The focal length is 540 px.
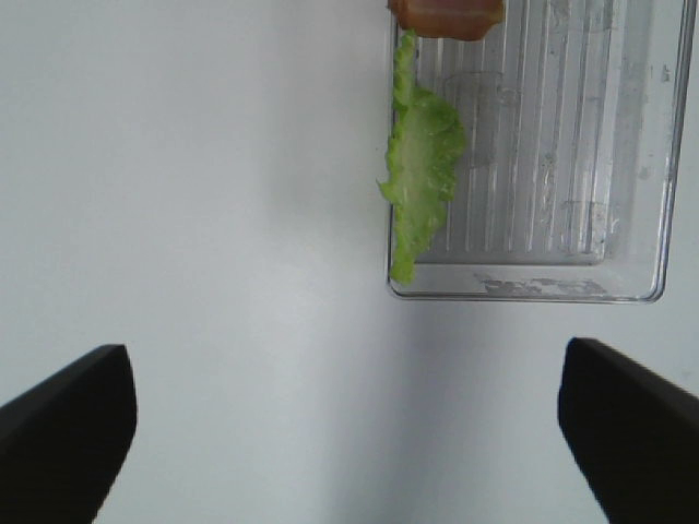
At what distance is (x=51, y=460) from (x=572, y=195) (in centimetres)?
28.2

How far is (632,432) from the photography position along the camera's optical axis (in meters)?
0.10

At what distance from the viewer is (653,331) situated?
12.34 inches

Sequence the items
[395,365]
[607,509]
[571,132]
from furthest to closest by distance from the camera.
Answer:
[395,365], [571,132], [607,509]

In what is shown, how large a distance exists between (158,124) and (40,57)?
7.1cm

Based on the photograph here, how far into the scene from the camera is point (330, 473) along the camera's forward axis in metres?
0.33

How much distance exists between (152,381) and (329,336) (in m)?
0.11

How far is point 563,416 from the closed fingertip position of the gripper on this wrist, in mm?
49

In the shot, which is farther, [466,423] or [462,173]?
[466,423]

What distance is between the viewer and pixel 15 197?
0.30 meters

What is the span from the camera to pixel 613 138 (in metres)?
0.30

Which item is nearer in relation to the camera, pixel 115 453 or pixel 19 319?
pixel 115 453

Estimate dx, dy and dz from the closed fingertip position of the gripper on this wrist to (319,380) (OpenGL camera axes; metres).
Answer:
(-0.016, -0.053, -0.199)

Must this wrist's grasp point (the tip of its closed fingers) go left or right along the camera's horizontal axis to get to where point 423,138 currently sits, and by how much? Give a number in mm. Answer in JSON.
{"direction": "right", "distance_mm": 40}

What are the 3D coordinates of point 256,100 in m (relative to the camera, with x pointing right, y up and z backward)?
(-0.050, 0.075, -0.296)

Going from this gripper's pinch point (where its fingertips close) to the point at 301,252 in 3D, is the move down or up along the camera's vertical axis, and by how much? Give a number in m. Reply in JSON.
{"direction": "up", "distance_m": 0.023}

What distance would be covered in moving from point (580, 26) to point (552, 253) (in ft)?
0.40

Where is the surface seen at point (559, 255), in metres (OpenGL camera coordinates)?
(0.121, -0.010, -0.308)

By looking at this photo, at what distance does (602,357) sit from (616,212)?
8.83 inches

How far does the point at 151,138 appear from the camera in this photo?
0.30 metres

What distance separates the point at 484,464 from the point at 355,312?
0.12m

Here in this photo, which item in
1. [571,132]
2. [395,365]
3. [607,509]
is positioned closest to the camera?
[607,509]

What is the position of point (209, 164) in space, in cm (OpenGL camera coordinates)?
(-7.7, 4.1, -30.2)

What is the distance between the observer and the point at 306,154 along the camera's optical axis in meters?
0.30

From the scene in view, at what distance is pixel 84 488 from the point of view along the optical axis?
0.326ft

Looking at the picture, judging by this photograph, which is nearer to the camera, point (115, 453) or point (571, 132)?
point (115, 453)

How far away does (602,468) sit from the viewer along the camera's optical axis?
4.16 inches
